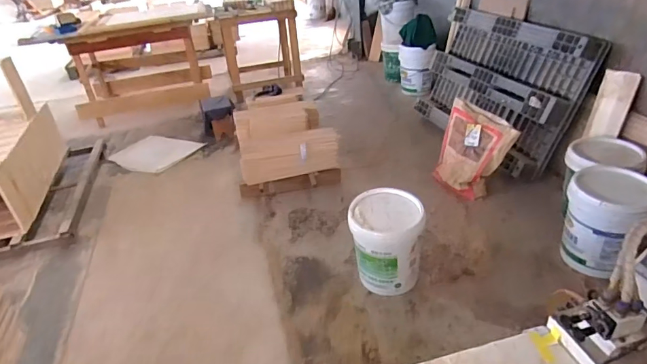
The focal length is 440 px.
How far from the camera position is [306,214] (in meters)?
2.299

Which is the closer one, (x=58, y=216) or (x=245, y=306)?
(x=245, y=306)

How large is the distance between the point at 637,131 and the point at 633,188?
53.2 centimetres

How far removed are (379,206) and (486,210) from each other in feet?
2.578

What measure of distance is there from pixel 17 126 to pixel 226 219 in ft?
3.903

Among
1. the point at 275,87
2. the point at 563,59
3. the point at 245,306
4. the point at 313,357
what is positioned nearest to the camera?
the point at 313,357

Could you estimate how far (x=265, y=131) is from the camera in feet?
8.414

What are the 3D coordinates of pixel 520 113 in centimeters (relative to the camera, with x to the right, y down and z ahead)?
(106.5, -36.9, 236.7)

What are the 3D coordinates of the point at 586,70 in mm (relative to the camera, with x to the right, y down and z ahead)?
(1266, -534, 2108)

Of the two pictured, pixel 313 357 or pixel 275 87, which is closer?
pixel 313 357

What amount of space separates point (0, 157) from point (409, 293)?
198.3 cm

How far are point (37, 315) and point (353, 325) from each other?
1304 millimetres

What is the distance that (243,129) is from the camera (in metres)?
2.626

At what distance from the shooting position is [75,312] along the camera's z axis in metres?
1.839

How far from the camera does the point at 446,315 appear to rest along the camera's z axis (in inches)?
68.25

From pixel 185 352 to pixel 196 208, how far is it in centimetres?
111.6

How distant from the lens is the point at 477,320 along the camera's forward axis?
1.693 m

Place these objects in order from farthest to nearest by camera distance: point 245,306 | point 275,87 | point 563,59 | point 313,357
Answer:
point 275,87 > point 563,59 > point 245,306 > point 313,357

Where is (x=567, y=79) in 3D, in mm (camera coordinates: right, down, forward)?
(1229, -516, 2212)

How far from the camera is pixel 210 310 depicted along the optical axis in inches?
71.51

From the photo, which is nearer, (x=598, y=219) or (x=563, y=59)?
(x=598, y=219)

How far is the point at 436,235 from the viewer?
2.099 metres

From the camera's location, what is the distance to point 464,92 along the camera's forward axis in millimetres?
2792
